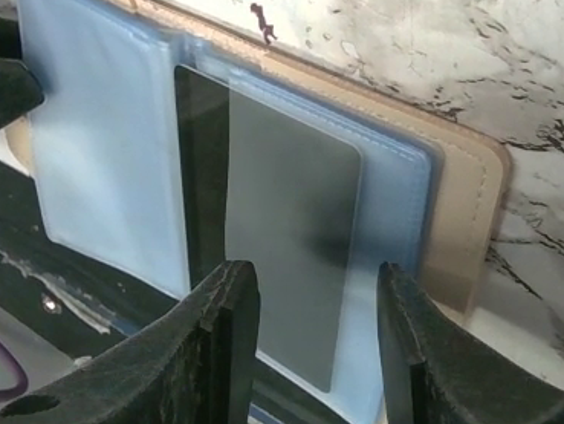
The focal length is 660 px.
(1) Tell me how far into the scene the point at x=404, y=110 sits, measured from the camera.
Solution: Depth: 131 millimetres.
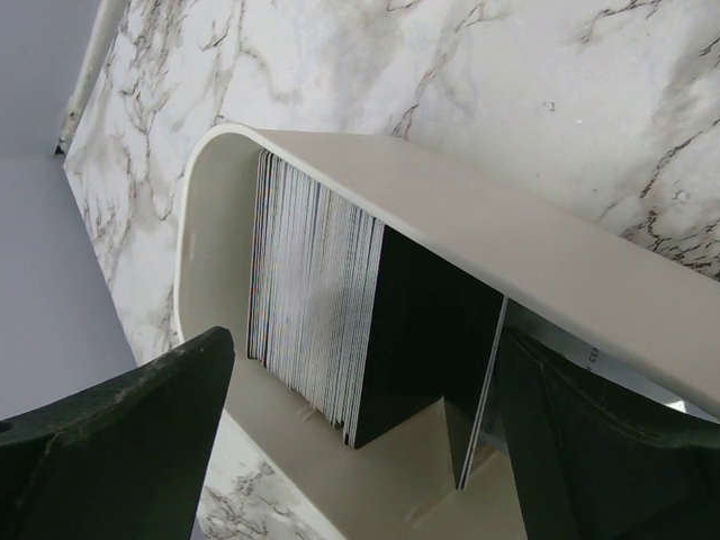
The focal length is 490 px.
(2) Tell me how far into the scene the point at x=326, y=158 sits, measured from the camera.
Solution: Depth: 134 millimetres.
